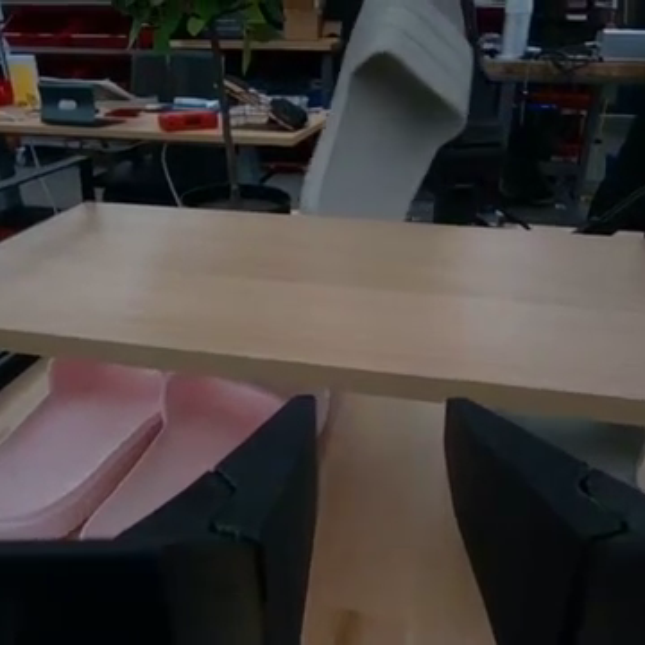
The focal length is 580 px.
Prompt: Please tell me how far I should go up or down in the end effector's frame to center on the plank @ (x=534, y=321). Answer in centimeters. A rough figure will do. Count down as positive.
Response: 3

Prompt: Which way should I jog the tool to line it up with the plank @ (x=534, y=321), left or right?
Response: right

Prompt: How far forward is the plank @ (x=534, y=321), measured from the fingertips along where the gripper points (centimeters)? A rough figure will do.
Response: 15

